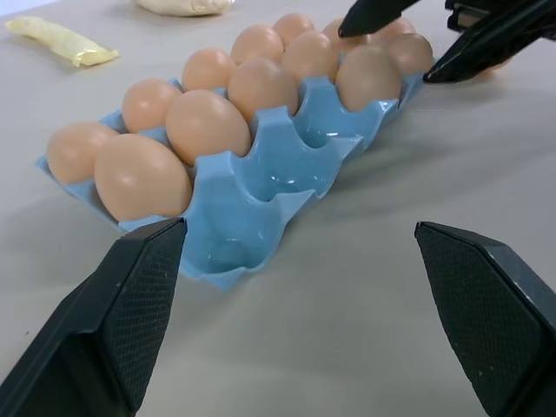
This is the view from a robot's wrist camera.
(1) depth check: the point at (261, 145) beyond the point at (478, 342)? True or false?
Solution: true
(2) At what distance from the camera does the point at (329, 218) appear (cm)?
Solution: 18.4
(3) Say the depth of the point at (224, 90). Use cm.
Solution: 20.0
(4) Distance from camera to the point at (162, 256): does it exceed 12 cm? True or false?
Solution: false
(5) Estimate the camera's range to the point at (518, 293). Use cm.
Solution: 6.2
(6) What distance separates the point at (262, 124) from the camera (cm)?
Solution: 17.6
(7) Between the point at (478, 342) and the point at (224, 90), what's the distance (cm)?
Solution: 17.8
